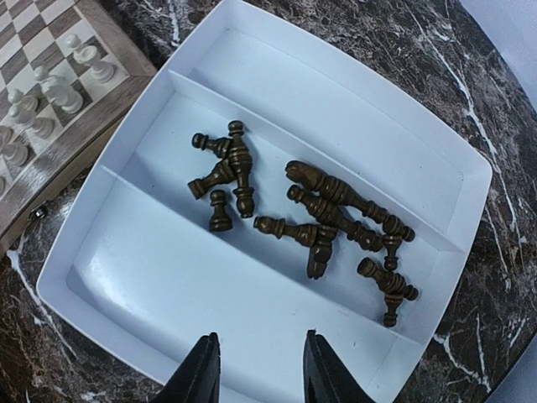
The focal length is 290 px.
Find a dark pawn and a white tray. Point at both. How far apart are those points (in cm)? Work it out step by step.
Dark pawn: pixel (222, 175), depth ≈ 19.2 cm
White tray: pixel (137, 273), depth ≈ 19.1 cm
Gap in the image plane ≈ 9.4 cm
Depth gap = 19.2 − 19.1 = 0.1 cm
Total distance = √(gap in the image plane² + depth gap²) = √(9.4² + 0.1²) = 9.4 cm
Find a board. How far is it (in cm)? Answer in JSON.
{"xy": [36, 27], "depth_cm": 18.1}
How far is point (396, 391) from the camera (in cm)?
16.2
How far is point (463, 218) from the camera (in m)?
0.203
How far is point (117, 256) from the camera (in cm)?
19.1
